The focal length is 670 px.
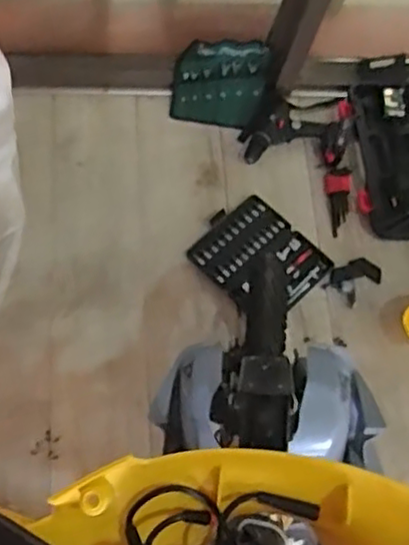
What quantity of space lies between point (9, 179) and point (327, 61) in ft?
2.634

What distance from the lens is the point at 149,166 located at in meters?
1.562

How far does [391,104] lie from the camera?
1.632m

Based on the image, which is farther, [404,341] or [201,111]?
[201,111]

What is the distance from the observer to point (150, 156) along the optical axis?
1.566m

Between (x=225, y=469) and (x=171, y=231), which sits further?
(x=171, y=231)

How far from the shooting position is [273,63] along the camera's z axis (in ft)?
5.095

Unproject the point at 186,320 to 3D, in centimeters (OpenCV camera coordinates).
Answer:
(-4.0, 10.2, 141.6)

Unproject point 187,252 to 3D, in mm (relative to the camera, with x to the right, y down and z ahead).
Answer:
(-39, -44, 1462)

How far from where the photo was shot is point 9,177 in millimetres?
1307

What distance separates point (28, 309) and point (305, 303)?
580 mm

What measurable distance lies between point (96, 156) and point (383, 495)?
1.278 m

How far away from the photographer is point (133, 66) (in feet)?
5.162

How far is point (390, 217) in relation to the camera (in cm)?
153.6

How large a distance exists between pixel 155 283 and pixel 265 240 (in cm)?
25.6

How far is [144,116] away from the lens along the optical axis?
5.176 feet

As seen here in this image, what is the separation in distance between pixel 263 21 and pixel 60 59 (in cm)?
55.9

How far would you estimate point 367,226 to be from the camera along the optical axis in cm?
153.4

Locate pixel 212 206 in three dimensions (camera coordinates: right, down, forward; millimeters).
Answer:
(15, -148, 1528)

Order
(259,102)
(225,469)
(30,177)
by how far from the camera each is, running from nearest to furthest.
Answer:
(225,469), (30,177), (259,102)

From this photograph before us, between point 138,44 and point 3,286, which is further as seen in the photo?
point 138,44

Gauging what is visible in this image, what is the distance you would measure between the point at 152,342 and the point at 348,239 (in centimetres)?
49.5

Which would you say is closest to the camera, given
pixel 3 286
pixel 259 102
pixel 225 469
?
pixel 225 469
